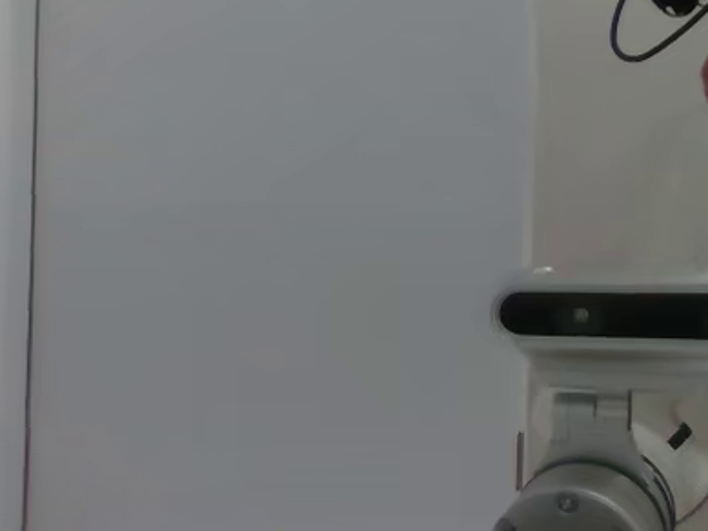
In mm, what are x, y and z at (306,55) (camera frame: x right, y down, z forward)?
(-37, -163, 861)

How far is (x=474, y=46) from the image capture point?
2.755ft

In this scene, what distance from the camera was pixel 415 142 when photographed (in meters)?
0.85

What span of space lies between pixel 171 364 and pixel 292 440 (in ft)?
0.38

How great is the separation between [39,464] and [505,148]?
456mm

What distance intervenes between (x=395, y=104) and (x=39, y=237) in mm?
311

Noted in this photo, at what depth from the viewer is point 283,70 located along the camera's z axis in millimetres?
864

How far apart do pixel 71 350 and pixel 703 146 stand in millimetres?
801

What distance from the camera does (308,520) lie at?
86.8 centimetres

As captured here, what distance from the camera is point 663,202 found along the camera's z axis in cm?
134.6

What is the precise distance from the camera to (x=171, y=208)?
0.88 meters

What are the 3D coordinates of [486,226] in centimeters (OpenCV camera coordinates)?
(9.9, -2.9, 84.0)

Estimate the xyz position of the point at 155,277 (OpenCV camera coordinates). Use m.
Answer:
(-0.160, 0.009, 0.885)

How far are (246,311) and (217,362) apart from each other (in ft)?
0.16

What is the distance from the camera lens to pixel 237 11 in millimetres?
869

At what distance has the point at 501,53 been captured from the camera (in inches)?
32.94

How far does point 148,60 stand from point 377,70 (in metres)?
0.18

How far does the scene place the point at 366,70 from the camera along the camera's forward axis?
85.3 cm
